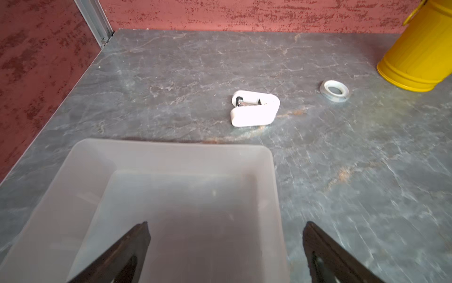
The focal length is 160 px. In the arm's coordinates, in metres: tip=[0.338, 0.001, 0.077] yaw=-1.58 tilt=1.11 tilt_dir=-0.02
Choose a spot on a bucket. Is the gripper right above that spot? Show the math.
Bucket: pixel (412, 64)
Where the gripper would land: (222, 243)
Error right in the picture ≈ 0.313 m
Error up in the picture ≈ 0.232 m
Picture right, in the arm's axes = (cos(yaw), sin(yaw)) = (cos(-1.58), sin(-1.58)) = (-0.009, -1.000)
Picture up, in the arm's axes = (-sin(yaw), cos(yaw)) = (1.000, -0.009)
Move = error right · picture right + error up · picture up = 0.313 · (-0.009, -1.000) + 0.232 · (1.000, -0.009) = (0.229, -0.315) m
New position = tip + move = (0.338, 0.001) + (0.229, -0.315) = (0.567, -0.314) m
Length of the move = √(0.229² + (-0.315)²) = 0.389 m
Lined up (within 0.02 m)? 0.389 ≥ 0.02, so no
